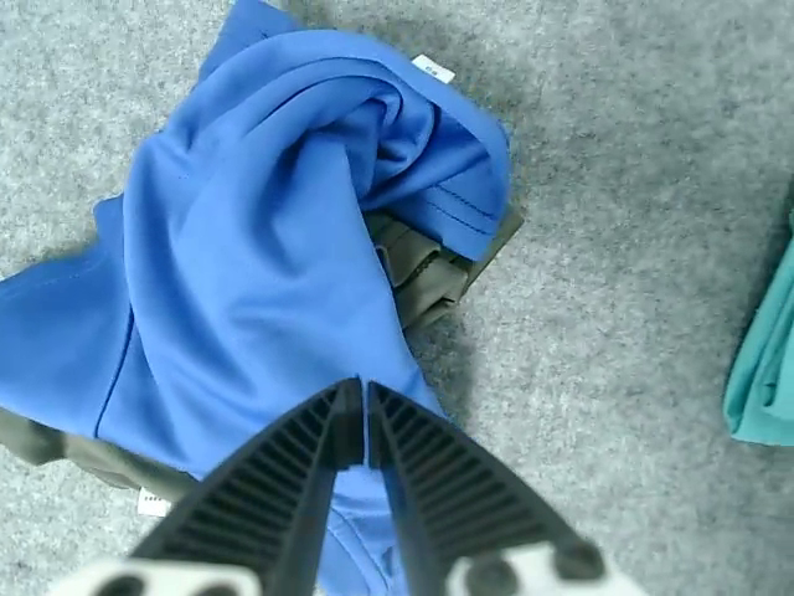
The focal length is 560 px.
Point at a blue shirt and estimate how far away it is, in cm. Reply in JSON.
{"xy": [248, 247], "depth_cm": 15.7}
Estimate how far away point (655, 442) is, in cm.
24.0
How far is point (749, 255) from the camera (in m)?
0.225
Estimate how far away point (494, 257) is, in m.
0.235
